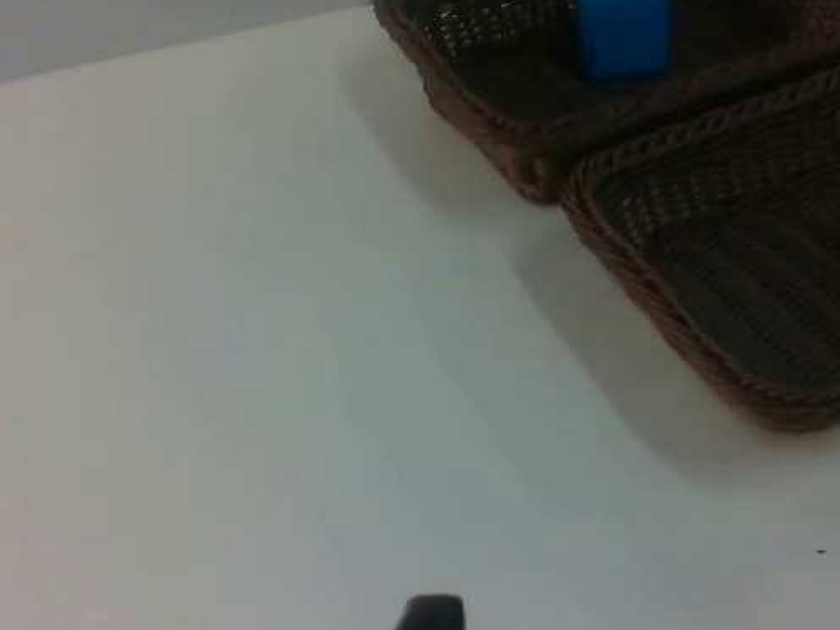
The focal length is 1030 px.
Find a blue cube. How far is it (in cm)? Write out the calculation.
Pixel: (622, 17)
Endpoints: (578, 22), (667, 17)
Size in pixels = sqrt((667 - 578)^2 + (22 - 17)^2) = 89 px
Physical size: about 5.4 cm
Depth = focal length * physical size / size in pixels = 1030 * 5.4 / 89 = 62.5 cm
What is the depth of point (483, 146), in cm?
57.9
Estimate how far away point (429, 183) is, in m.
0.621
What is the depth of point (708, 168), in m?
0.554
